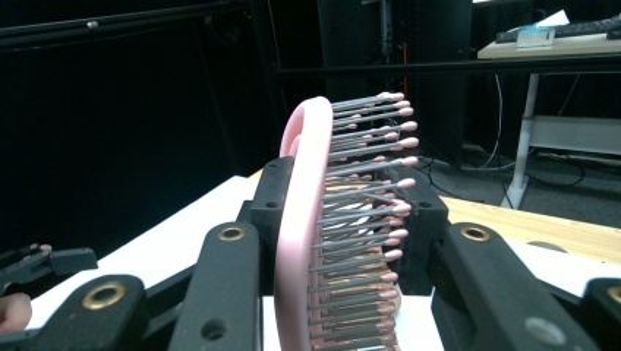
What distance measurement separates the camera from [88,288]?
58 millimetres

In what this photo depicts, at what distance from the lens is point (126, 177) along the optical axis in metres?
1.148

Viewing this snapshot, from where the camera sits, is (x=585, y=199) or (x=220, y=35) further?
(x=585, y=199)

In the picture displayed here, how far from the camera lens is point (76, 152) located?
1.005m

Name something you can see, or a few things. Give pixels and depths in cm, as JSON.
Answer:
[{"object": "brush", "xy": [303, 220], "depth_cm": 7.4}]

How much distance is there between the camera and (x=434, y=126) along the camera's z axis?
1.838m

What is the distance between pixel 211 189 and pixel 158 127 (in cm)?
37.6

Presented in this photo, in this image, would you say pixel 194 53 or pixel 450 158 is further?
pixel 450 158

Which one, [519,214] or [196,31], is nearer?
[519,214]

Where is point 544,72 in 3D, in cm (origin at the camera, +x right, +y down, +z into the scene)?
(64.9, -28.6, 87.5)

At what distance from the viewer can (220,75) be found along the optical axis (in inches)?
55.69

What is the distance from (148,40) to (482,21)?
1627 mm

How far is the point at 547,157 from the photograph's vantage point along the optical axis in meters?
1.823

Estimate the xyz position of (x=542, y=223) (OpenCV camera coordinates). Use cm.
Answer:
(31.6, 6.5, 42.9)

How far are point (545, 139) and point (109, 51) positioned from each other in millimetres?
1793

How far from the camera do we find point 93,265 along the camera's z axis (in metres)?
0.333

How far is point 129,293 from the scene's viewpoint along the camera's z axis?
0.058 meters

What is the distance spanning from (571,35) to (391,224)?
4.547 feet
